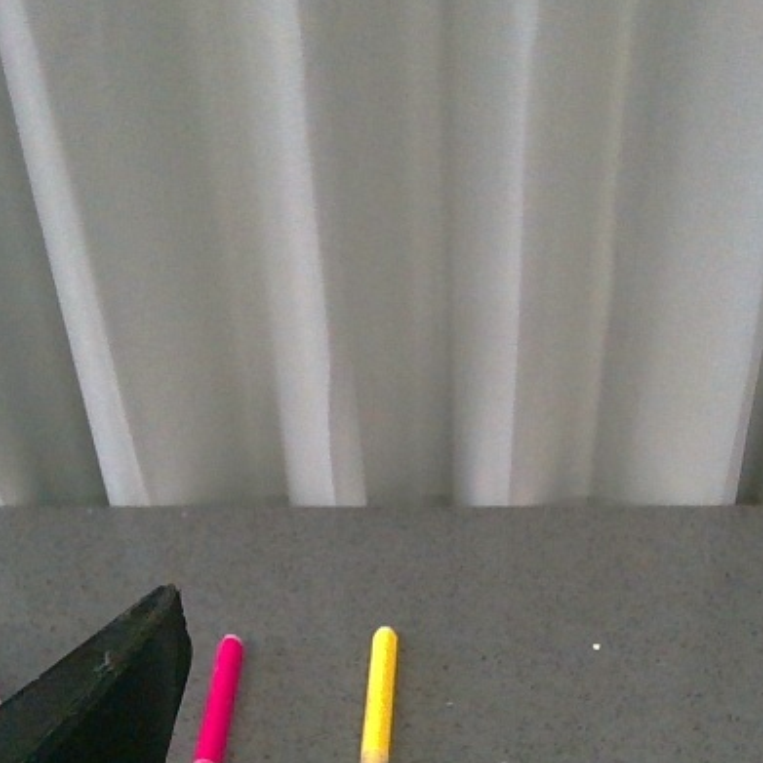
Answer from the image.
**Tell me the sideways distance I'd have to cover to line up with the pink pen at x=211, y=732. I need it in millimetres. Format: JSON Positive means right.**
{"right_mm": -129}

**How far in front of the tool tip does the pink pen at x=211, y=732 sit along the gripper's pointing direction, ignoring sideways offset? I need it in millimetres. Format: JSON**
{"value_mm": 213}

